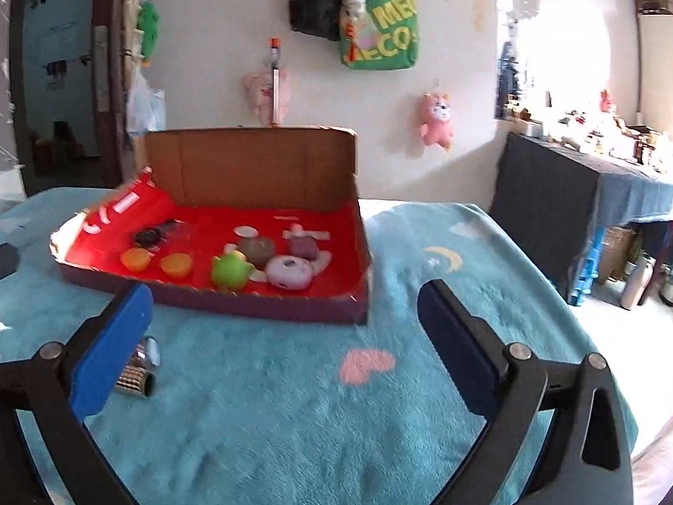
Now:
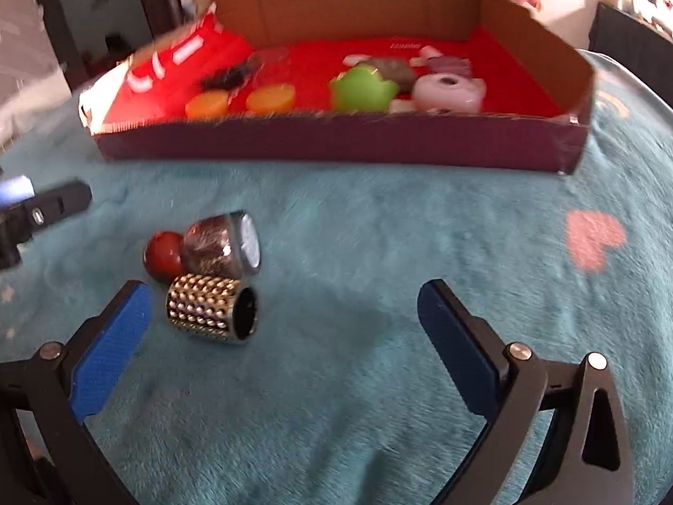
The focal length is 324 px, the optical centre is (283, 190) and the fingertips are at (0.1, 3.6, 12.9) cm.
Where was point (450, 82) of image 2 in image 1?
[291, 263]
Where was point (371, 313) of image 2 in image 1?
[212, 394]
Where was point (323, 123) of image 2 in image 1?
[199, 295]
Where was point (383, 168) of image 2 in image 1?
[237, 318]
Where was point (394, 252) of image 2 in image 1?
[229, 366]
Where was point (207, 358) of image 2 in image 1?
[130, 405]
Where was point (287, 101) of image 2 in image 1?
[185, 269]
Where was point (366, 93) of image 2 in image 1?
[230, 273]
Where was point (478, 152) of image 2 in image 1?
[291, 314]
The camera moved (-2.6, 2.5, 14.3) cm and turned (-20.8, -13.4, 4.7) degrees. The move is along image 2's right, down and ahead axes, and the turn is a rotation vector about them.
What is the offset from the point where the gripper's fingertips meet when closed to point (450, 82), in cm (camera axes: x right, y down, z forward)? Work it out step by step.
Same point in image 1: (291, 263)
Lens distortion: too large to triangulate
Depth by eye: about 19.7 cm
Right of the camera: about 11.7 cm
Down from the camera: about -7.6 cm
Offset = (right, down, depth) - fingertips = (11.7, -7.6, 19.7) - (0.1, 3.6, 12.9) = (11.6, -11.2, 6.8) cm
Would closing now pinch that exact spot? no
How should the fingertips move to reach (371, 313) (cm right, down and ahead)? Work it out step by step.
Same point in image 1: (212, 394)
Lens distortion: too large to triangulate
Depth by eye: about 11.7 cm
Right of the camera: about 3.4 cm
Down from the camera: about 4.8 cm
Offset = (right, down, depth) - fingertips = (3.4, 4.8, 11.7) - (0.1, 3.6, 12.9) = (3.3, 1.2, -1.2) cm
Would closing now pinch that exact spot? maybe
